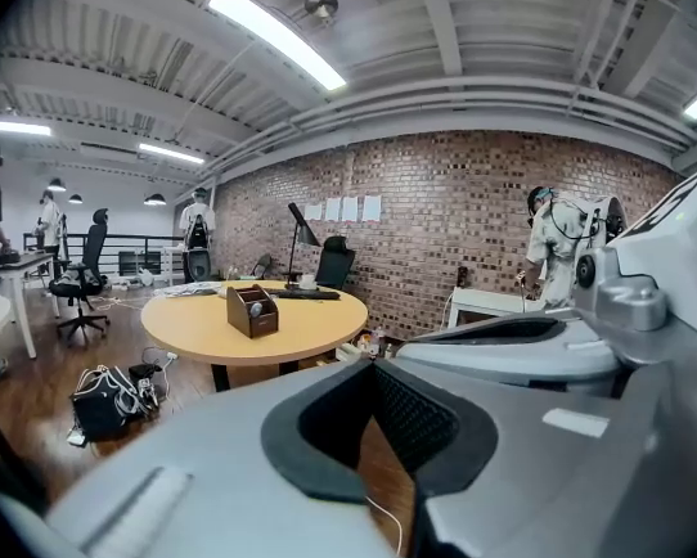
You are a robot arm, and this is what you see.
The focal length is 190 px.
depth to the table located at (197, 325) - 55 cm
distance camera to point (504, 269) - 148 cm
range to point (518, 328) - 9 cm
